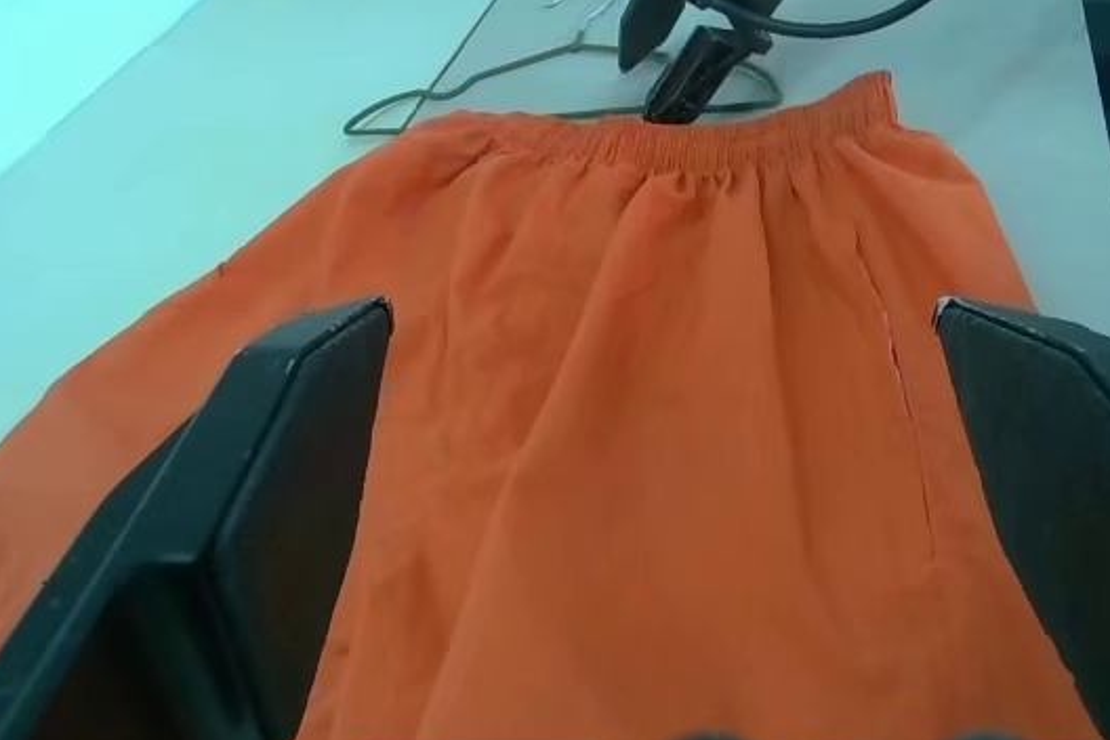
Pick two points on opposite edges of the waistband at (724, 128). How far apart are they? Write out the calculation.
Actual size ≈ 19.5 cm
Endpoints: (521, 149), (896, 111)
Size in the image = √((896 - 521)² + (149 - 111)²) = 377 px
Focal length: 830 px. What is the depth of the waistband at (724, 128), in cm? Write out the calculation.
Distance = focal length × actual size / size in the image = 830 × 19.5 / 377 = 42.9 cm
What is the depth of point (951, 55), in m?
0.42
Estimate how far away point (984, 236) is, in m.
0.30
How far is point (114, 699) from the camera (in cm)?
6.0
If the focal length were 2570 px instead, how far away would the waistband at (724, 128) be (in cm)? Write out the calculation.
Distance = focal length × actual size / size in the image = 2570 × 19.5 / 377 = 132.9 cm
